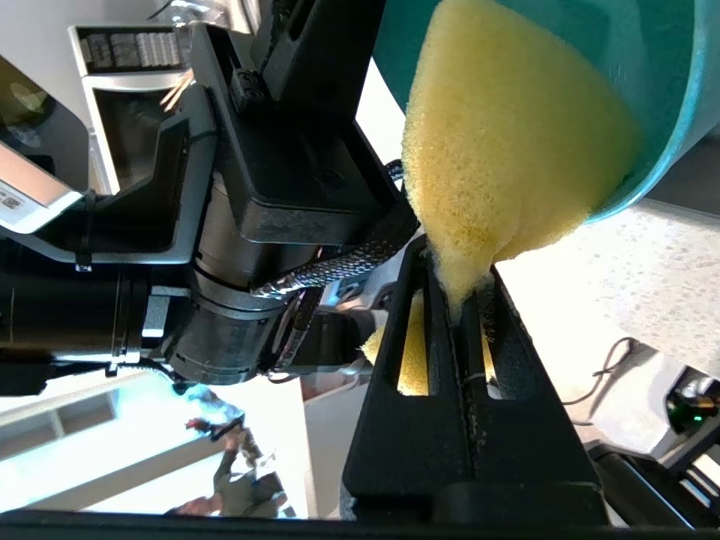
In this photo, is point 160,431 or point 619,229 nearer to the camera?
point 619,229

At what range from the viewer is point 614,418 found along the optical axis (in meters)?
1.199

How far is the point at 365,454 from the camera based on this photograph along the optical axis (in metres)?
0.072

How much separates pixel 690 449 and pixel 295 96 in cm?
106.9

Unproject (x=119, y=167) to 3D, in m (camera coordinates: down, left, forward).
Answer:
(-0.246, 0.573, 1.208)

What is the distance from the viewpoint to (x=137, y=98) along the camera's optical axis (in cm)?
120.1

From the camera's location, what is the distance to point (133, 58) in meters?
1.185

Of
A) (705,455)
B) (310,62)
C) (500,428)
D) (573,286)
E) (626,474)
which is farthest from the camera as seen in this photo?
(705,455)

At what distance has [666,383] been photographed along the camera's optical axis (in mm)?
1044

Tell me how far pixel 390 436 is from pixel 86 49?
1344 millimetres

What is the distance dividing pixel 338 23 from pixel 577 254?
0.297 m

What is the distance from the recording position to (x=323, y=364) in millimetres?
591

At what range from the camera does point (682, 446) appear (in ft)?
2.999

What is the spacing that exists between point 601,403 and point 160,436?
4.387 meters

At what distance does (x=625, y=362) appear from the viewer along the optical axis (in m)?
1.146

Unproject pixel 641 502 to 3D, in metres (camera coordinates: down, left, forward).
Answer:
(0.258, -0.311, 0.505)

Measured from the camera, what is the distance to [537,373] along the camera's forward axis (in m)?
0.082

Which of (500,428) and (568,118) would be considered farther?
(568,118)

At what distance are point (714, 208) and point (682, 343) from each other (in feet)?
0.312

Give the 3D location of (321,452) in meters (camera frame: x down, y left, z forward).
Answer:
(0.829, 0.171, 2.214)

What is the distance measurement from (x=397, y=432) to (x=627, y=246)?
13.03 inches

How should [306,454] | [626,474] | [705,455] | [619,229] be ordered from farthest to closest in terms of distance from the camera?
1. [306,454]
2. [705,455]
3. [626,474]
4. [619,229]

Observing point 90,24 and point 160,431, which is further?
point 160,431
